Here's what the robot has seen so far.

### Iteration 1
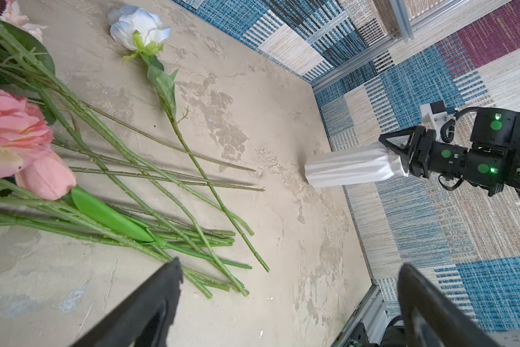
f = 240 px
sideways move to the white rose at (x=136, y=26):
Left 21.4 centimeters.

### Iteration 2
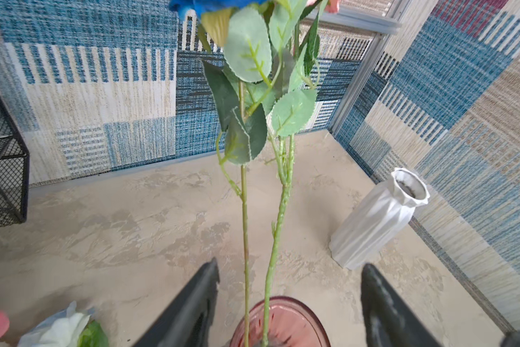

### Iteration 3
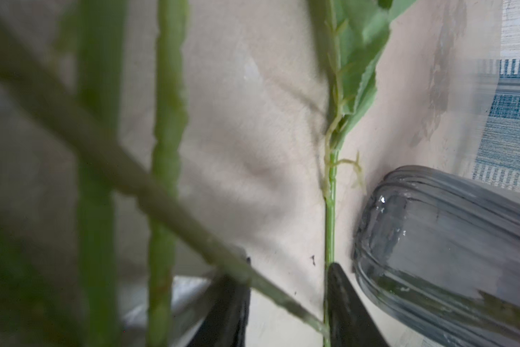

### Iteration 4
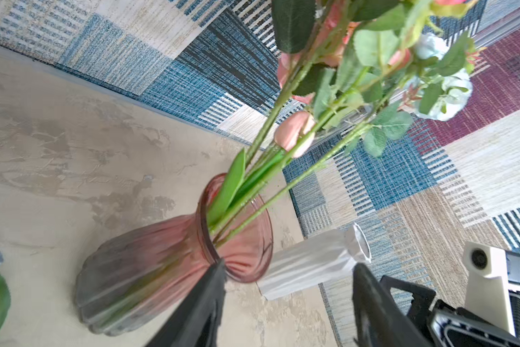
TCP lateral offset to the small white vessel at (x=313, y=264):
Right 4.9 centimeters.
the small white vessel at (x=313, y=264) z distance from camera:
46.4 centimeters.

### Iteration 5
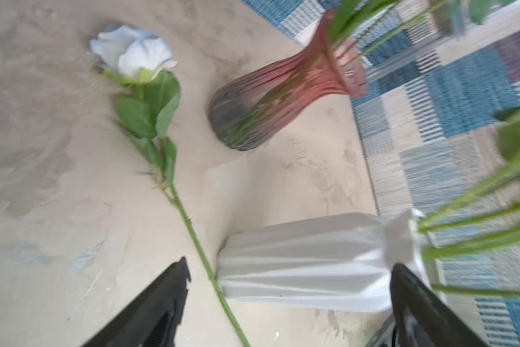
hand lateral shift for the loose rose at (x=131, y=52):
Left 16.1 centimeters.
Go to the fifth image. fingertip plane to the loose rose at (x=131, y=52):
20.0 centimeters.
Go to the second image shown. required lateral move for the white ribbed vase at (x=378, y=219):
Right.
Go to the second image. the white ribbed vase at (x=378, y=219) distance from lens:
42.0 centimeters.
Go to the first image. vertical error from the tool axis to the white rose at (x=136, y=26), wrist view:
Up 7.3 centimeters.
